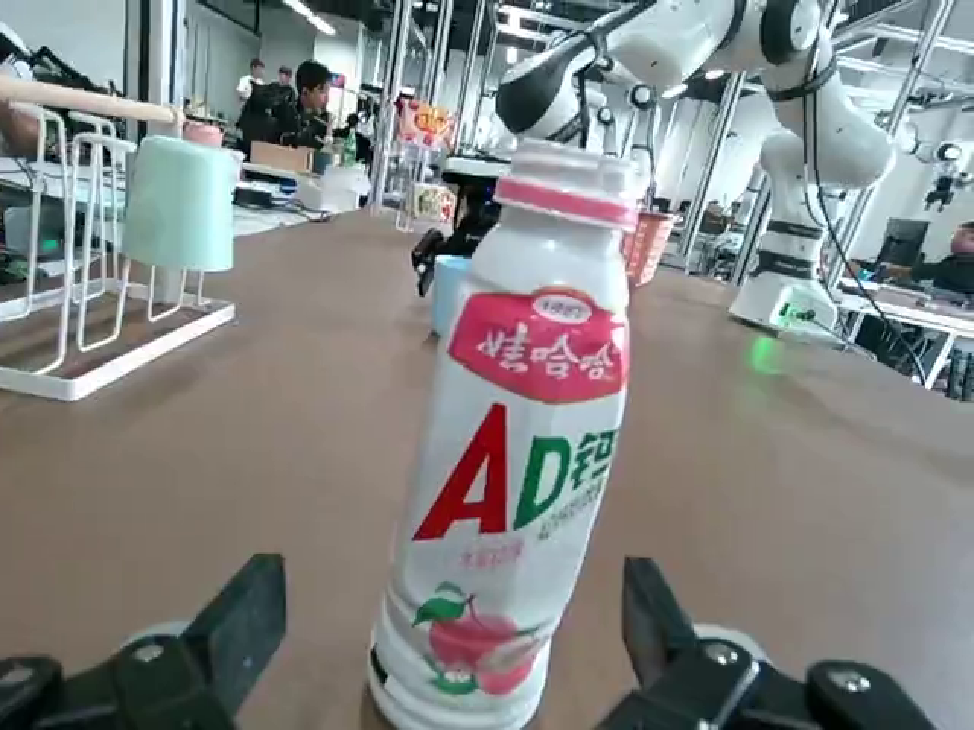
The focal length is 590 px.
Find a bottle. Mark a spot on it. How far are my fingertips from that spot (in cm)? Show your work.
Where the fingertips would meet: pixel (458, 564), depth ≈ 15.6 cm
Bottle: pixel (510, 458), depth ≈ 16.3 cm
Forward = object depth − fingertip depth = 16.3 − 15.6 = 0.7 cm
Right of the fingertips ≈ 1.4 cm
Down from the fingertips ≈ -2.7 cm
Total distance = √(forward² + right² + down²) = √(0.7² + 1.4² + (-2.7)²) = 3.1 cm
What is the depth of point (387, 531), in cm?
31.1
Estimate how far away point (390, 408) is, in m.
0.46
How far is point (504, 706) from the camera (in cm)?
19.9
